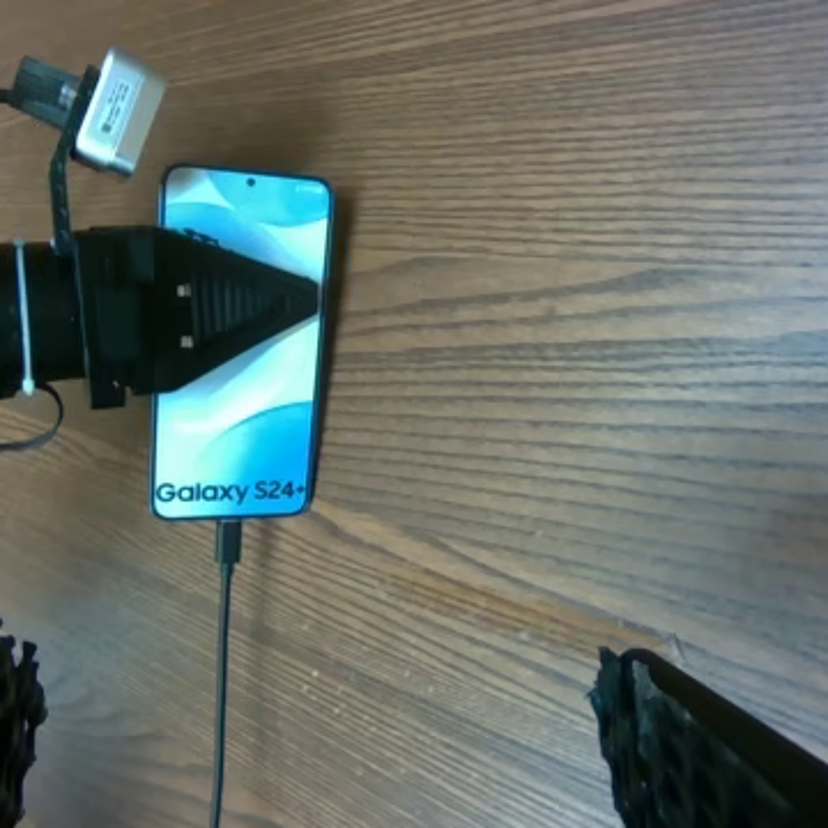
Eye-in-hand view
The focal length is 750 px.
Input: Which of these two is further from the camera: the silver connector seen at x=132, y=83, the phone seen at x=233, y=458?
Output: The phone.
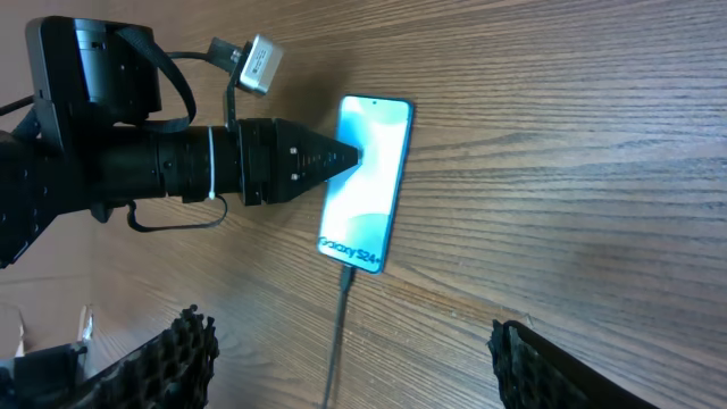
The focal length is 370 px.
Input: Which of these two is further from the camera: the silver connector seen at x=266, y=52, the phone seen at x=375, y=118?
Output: The phone.
